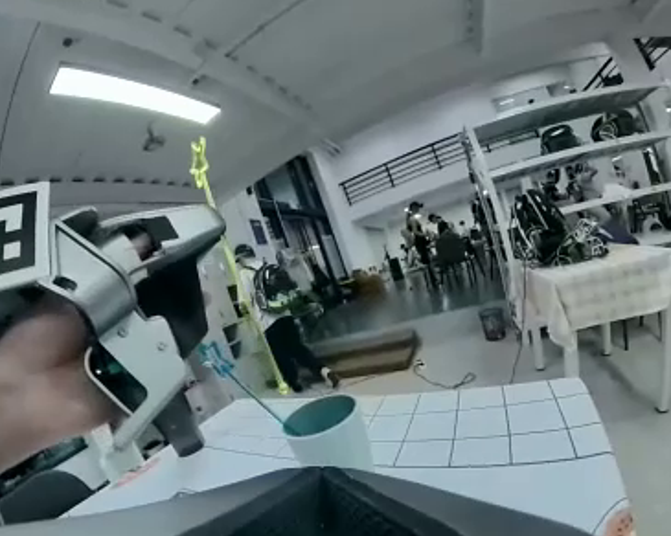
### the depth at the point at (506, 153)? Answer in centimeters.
It's 639.8 centimeters away.

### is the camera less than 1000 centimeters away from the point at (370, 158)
yep

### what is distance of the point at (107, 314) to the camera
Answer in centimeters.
Roughly 10.7 centimeters from the viewpoint.

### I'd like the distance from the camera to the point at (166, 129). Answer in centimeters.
236.0 centimeters from the camera.

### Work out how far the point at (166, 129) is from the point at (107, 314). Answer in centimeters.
Looks like 303.0 centimeters.

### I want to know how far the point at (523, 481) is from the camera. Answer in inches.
I'd estimate 7.4 inches.

